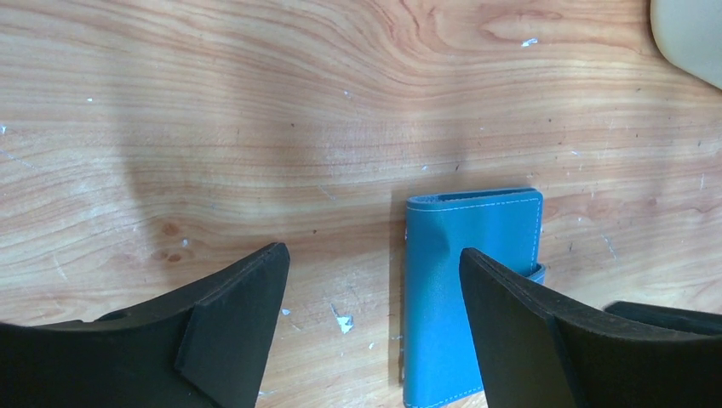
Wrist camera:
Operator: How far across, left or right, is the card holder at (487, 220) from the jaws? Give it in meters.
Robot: Probably 0.055 meters to the right.
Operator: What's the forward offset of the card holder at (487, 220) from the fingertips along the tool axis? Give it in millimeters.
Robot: Estimated 22 millimeters.
